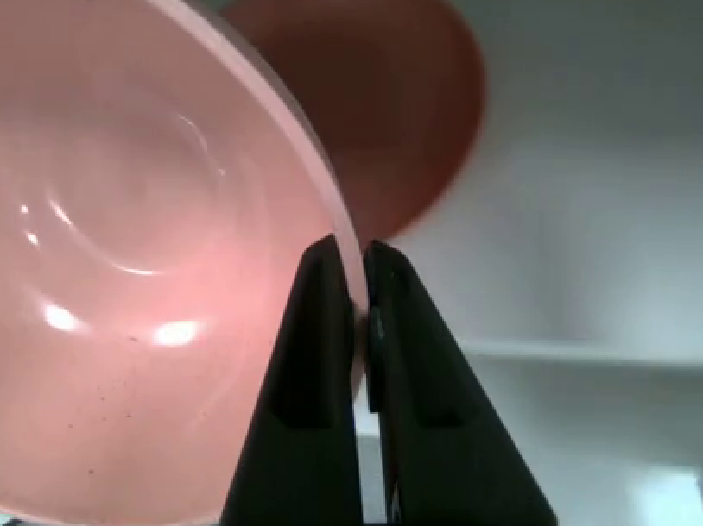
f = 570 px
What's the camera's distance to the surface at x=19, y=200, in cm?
approximately 15.6 cm
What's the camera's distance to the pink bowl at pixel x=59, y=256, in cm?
approximately 16.3 cm
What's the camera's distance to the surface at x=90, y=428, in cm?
approximately 15.7 cm
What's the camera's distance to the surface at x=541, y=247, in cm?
approximately 19.9 cm
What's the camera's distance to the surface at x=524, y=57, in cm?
approximately 22.3 cm
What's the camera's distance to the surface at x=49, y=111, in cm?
approximately 14.3 cm
